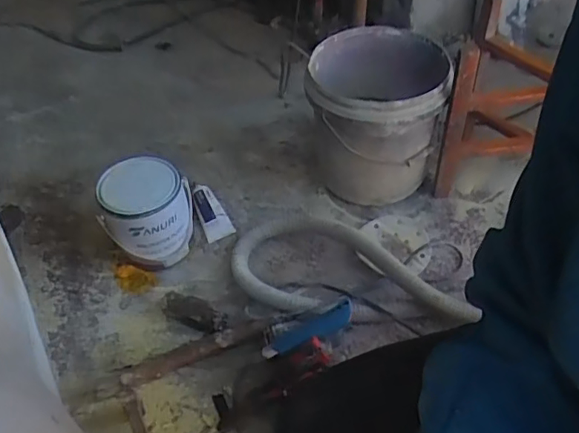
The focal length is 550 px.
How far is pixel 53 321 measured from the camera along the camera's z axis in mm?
981

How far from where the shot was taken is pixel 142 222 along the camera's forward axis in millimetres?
938

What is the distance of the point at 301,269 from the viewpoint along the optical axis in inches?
40.26

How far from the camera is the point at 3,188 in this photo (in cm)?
122.3

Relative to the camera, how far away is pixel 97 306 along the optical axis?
993 mm

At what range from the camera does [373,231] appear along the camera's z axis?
3.568 feet

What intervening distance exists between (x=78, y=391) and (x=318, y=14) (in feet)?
3.478

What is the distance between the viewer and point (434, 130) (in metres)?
1.020

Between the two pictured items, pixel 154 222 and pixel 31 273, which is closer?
pixel 154 222

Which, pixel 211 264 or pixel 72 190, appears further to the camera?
pixel 72 190

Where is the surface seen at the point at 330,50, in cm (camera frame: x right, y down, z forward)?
(7.9, -31.6, 105.8)

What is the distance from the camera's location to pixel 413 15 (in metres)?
1.404

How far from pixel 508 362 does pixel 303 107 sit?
1001 mm

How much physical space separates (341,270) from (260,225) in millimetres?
181

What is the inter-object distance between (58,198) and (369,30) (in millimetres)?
744

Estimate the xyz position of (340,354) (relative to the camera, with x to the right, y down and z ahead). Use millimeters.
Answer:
(83, 226, 905)

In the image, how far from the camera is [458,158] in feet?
3.512

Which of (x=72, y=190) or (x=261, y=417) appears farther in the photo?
(x=72, y=190)

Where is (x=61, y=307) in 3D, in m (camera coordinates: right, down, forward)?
(-0.409, 0.164, 0.998)

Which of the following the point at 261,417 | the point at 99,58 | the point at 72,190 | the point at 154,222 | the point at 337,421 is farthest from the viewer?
the point at 99,58

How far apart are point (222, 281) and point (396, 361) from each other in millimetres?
450

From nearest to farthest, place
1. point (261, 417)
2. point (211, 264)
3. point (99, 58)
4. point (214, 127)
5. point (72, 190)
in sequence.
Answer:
point (261, 417)
point (211, 264)
point (72, 190)
point (214, 127)
point (99, 58)

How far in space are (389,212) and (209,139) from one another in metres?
0.482
